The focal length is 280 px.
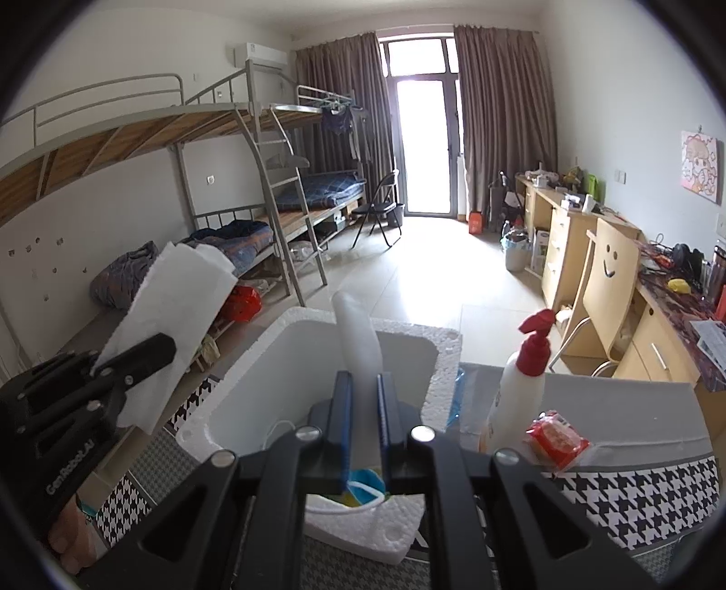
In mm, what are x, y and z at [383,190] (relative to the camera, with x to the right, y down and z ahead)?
(225, -1347, 2955)

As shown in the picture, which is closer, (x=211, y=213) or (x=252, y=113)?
(x=252, y=113)

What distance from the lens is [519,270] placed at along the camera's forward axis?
215.2cm

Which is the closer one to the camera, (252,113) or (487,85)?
(252,113)

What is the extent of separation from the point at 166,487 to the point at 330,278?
2.15 meters

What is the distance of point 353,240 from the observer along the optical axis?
301.7 centimetres

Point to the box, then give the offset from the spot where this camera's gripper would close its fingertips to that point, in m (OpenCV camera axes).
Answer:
(309, 316), offset (-0.053, -0.030, 0.133)

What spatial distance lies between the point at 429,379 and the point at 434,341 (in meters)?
0.04

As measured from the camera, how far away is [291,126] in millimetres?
2714

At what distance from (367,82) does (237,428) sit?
3.84 m

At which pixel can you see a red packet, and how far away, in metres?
(556, 437), 0.245 metres

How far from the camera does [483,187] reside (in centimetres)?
289.8

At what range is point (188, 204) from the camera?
202.6 centimetres

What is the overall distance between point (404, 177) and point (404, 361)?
3672 mm

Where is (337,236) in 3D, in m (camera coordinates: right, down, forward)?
(-0.304, -0.849, 3.178)

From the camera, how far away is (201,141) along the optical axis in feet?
6.47

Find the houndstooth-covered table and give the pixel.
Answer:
(635, 494)

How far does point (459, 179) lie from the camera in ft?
10.45

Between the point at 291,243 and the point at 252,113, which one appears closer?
the point at 252,113

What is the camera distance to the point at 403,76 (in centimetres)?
262.0
